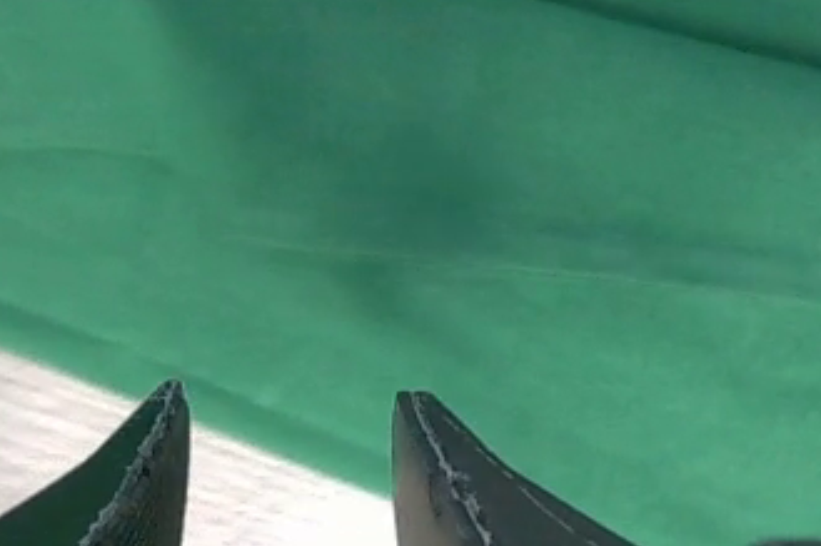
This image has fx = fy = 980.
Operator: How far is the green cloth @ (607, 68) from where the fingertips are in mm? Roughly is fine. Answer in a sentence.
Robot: The fingertips are 82 mm from the green cloth @ (607, 68).
